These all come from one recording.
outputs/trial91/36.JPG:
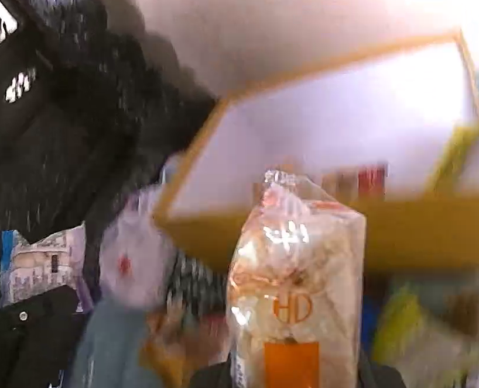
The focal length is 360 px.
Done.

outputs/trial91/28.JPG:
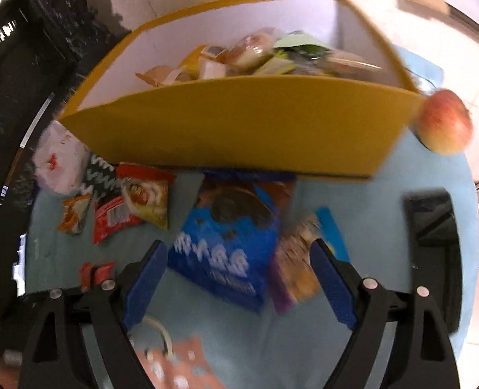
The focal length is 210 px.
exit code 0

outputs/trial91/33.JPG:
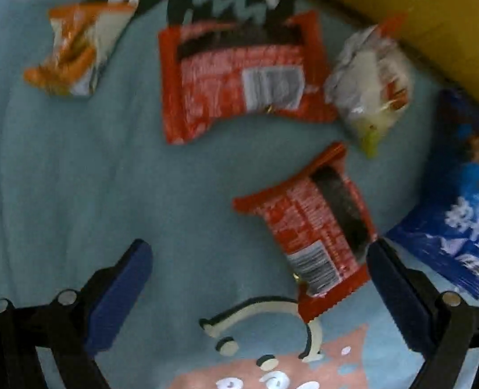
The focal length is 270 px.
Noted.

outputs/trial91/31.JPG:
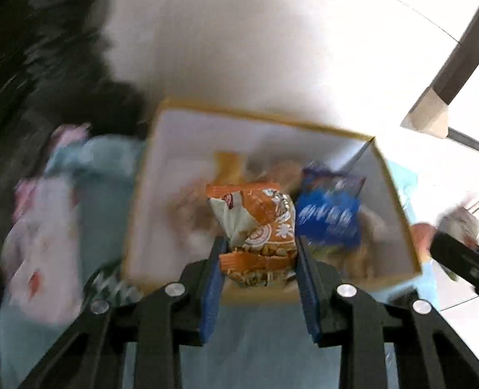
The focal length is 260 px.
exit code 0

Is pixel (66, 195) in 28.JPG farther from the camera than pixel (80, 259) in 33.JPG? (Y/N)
Y

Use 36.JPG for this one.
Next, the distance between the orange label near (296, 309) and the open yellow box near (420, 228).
179 mm

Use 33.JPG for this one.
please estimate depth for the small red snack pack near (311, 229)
119 mm

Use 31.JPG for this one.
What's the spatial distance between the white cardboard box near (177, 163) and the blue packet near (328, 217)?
240 mm

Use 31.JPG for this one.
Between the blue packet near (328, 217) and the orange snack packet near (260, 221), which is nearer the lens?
the orange snack packet

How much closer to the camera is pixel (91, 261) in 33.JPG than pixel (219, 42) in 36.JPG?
397 mm

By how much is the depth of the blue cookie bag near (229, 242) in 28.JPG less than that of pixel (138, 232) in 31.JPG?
85 mm

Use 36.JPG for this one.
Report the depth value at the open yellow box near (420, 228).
223 mm

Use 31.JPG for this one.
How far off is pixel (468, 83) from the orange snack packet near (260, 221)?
495 mm

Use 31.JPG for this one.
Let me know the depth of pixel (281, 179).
352 mm

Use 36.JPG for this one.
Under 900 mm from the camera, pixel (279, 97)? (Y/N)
Y

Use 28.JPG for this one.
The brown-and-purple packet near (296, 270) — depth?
151 mm

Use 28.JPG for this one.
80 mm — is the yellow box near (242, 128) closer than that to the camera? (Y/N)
N

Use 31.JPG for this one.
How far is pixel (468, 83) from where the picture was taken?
297 mm

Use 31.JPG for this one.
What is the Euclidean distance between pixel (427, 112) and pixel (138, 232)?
501 mm

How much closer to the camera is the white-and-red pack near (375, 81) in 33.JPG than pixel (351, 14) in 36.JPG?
322 mm

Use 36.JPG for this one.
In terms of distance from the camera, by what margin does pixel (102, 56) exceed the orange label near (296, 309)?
453 mm

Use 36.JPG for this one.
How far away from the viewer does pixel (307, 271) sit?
82 mm

